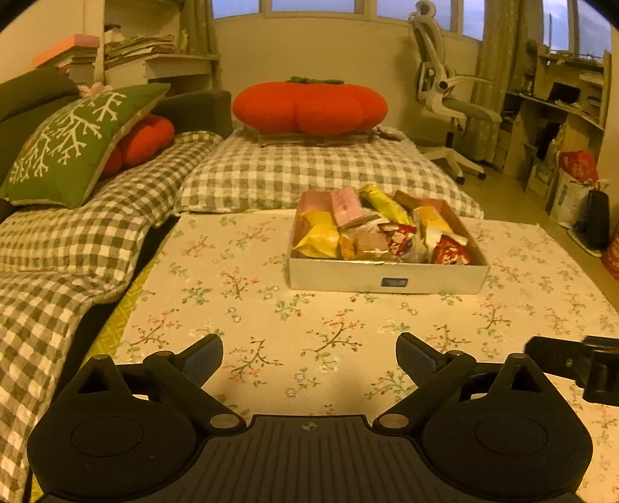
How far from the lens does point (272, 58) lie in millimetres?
1700

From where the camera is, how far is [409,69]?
1735 mm

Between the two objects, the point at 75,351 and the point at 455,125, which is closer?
the point at 75,351

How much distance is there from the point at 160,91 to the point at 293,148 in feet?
1.181

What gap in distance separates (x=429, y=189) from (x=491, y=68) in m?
2.040

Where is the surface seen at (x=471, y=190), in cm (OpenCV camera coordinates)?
(98.1, -47.4, 152.0)

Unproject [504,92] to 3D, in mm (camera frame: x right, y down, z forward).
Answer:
(1506, -1362, 1551)

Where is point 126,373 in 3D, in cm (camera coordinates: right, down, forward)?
(-6.1, 3.5, 7.8)

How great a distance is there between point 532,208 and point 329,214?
175.2cm

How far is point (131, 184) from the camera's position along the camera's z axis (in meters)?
0.443

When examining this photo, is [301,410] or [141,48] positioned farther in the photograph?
[141,48]

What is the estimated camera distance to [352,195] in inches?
14.98

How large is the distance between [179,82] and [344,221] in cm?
192.0

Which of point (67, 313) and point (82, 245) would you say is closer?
point (67, 313)

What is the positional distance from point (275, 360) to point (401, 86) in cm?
227.0

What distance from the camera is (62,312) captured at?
0.221 metres

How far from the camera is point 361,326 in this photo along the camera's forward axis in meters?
0.301

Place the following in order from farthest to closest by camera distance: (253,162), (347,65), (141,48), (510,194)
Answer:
(347,65), (510,194), (141,48), (253,162)

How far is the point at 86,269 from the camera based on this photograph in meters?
0.317

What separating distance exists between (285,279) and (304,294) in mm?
34

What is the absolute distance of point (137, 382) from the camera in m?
0.080

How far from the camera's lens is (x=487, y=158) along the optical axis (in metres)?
1.902

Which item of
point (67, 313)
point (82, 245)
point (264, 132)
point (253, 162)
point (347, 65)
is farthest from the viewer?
point (347, 65)
